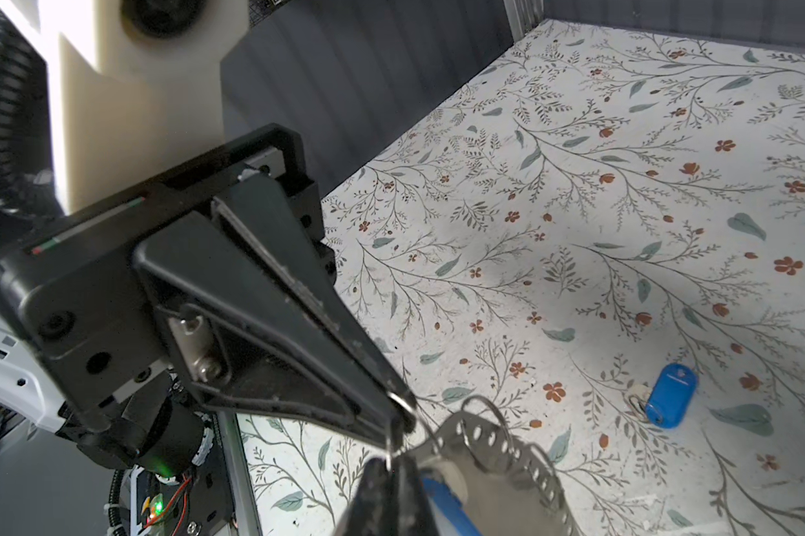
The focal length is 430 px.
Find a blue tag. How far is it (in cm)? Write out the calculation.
Position in the image: (676, 381)
Edge pixels: (658, 425), (684, 366)
Apparent size = √((684 − 658)² + (425 − 366)²) = 64 px
Physical size ≈ 4.7 cm
Distance from the camera = focal length × physical size ÷ apparent size = 430 × 4.7 ÷ 64 = 31.6 cm
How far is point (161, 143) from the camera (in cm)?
12.9
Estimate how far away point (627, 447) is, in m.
0.308
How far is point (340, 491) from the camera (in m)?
0.379
